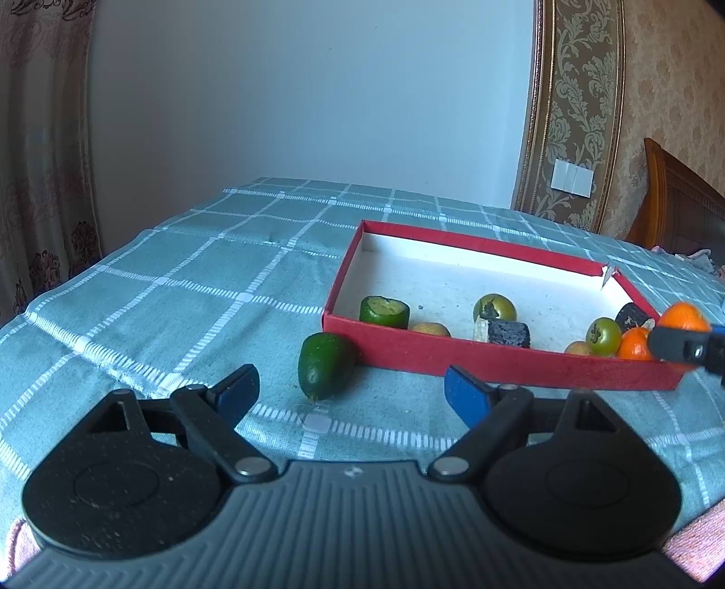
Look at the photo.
(1) Can you measure the whole green fruit located at (324, 364) to the green tomato-like fruit located at (495, 307)? [millimetres]
Solution: 129 millimetres.
(2) Can you measure the small tan fruit located at (429, 328) to the checked tablecloth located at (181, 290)? [millimetres]
Solution: 205 millimetres.
(3) Can you measure the orange located at (635, 344) to the cut green fruit located at (384, 312)? [millimetres]
Solution: 212 millimetres.
(4) How wide is the whole green fruit located at (324, 364), for grasping purposes? [millimetres]
Solution: 29 millimetres.
(5) Can you tell how far the cut green fruit located at (384, 312) is from the camera? [millimetres]
Solution: 204 millimetres.
